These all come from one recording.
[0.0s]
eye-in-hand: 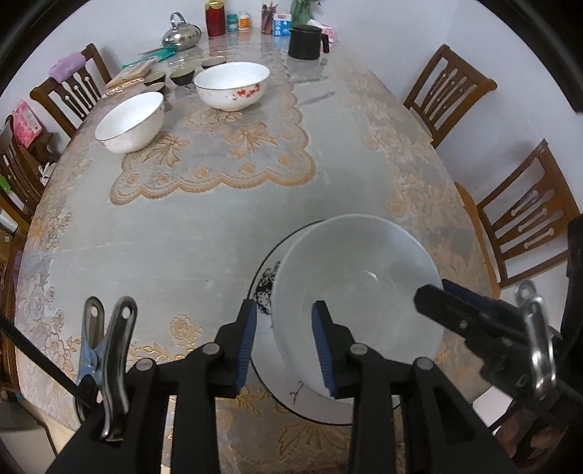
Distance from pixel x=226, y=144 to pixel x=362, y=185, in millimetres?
199

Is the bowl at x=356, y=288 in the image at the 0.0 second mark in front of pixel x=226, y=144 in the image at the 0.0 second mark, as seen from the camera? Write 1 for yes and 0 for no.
1

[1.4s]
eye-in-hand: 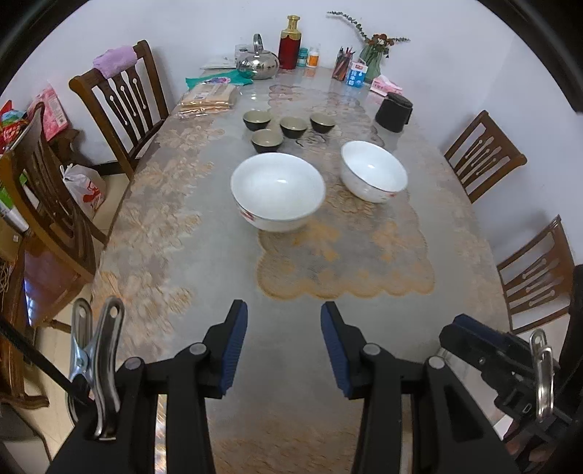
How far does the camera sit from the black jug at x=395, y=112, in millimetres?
480

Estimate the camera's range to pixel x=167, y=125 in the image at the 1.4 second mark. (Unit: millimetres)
432

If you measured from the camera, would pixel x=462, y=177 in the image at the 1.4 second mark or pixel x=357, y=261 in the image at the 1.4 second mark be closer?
pixel x=357, y=261 in the image at the 1.4 second mark

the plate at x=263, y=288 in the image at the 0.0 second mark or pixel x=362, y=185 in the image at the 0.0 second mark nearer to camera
plate at x=263, y=288 in the image at the 0.0 second mark

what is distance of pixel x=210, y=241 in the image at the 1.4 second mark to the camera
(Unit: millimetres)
305

